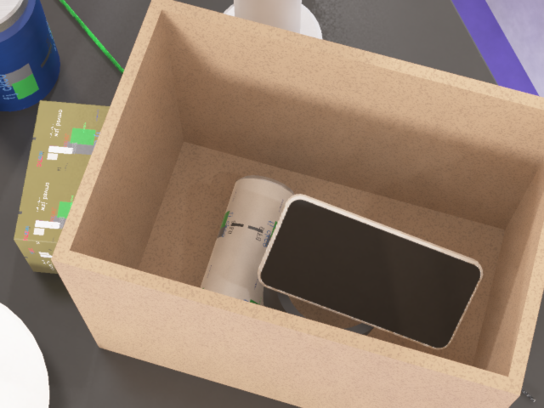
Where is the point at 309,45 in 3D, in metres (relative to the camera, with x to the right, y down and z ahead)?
(0.026, -0.107, 0.780)

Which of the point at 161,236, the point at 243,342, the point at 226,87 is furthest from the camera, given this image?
the point at 161,236

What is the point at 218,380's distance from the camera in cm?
91.0

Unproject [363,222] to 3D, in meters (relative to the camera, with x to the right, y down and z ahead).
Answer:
(0.065, 0.013, 0.825)

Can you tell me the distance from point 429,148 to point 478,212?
10.9cm

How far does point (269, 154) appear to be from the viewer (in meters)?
0.963

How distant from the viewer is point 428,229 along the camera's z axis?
0.963m

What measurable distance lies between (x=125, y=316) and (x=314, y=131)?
8.33 inches

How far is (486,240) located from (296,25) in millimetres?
238

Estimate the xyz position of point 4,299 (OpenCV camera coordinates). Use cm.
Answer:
(-21.8, 7.8, 94.3)

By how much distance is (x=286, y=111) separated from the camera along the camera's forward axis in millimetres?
879

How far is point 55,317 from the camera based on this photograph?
93.8cm

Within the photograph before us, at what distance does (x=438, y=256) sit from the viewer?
2.731 feet

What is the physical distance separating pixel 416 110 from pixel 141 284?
0.238 metres

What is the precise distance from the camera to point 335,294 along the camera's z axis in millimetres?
841

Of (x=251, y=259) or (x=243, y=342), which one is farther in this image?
(x=251, y=259)

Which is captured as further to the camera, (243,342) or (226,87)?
(226,87)

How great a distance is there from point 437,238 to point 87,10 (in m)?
0.371

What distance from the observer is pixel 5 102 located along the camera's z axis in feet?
3.223

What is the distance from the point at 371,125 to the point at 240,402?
243mm

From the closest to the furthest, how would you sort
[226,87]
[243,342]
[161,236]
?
[243,342]
[226,87]
[161,236]

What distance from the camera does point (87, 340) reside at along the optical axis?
3.054ft
